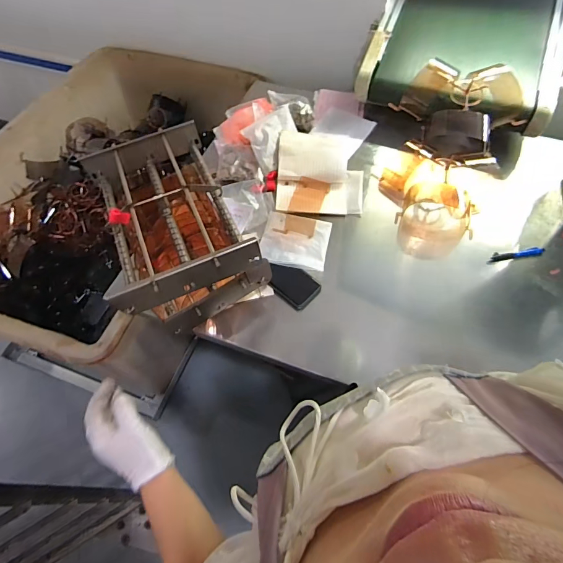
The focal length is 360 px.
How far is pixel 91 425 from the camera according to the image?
0.45 metres

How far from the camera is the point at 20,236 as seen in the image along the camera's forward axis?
1.17 m

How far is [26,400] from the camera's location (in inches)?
64.21

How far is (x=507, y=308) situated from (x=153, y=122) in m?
1.34

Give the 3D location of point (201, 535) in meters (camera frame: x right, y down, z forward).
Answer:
(-0.098, 0.313, 0.443)

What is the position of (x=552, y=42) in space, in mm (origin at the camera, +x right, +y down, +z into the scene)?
(724, -638, 961)

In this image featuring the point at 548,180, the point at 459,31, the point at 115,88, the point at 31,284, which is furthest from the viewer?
the point at 115,88

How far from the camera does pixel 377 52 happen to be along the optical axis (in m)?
0.99

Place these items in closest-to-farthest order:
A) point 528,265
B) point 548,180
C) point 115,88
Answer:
point 528,265
point 548,180
point 115,88

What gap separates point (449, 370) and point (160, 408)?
4.072 feet

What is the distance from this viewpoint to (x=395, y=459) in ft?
0.89

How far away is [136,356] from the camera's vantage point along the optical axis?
3.487ft

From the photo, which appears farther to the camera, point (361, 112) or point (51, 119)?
point (51, 119)

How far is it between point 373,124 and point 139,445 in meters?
0.98

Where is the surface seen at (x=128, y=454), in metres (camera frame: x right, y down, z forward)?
(-0.189, 0.214, 0.444)

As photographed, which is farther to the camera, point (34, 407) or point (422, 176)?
point (34, 407)

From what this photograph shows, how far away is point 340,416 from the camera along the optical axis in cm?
33.6

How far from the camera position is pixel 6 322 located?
2.881 ft

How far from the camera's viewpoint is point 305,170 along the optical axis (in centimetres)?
91.4

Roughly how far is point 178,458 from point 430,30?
162.7cm

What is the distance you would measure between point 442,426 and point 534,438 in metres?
0.06

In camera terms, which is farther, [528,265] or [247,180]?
[247,180]

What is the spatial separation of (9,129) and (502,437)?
1.58 m
